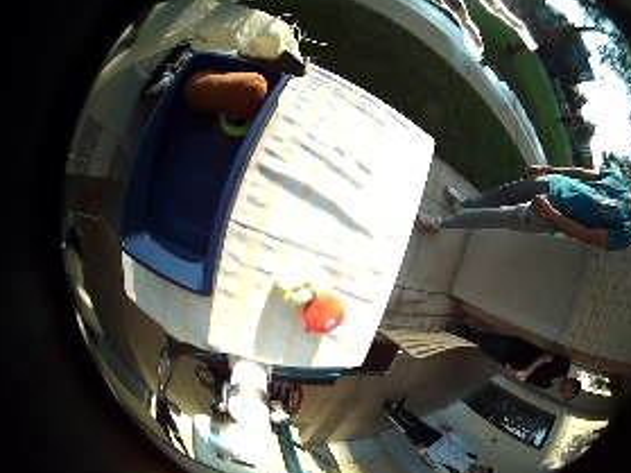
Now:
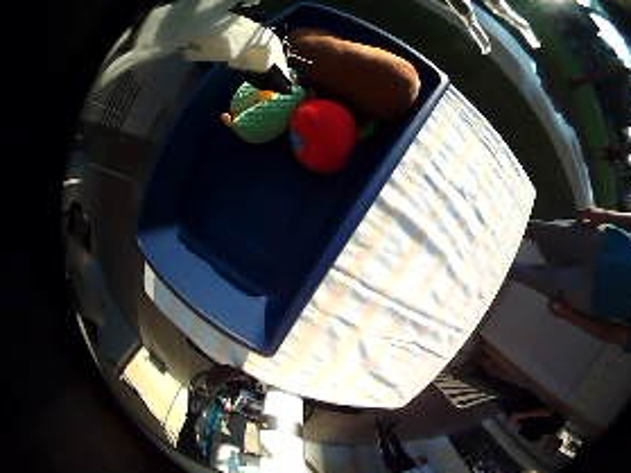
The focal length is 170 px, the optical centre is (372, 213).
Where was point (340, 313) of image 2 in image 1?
[259, 265]
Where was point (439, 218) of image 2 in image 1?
[321, 174]
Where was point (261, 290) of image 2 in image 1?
[200, 258]
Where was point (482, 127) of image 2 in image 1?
[359, 97]
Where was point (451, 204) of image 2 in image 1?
[329, 162]
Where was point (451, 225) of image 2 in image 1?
[334, 178]
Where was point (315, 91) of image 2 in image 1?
[209, 109]
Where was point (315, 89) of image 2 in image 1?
[209, 108]
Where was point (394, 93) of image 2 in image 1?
[248, 96]
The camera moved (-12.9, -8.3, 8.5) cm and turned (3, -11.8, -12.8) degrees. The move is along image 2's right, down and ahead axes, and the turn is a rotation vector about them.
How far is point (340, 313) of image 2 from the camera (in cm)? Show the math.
In image 1: (259, 265)
Lens distortion: too large to triangulate
Depth by eye: about 24.2 cm
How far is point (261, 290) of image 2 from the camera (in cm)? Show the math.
In image 1: (200, 258)
Lens distortion: too large to triangulate
Depth by eye: about 20.8 cm
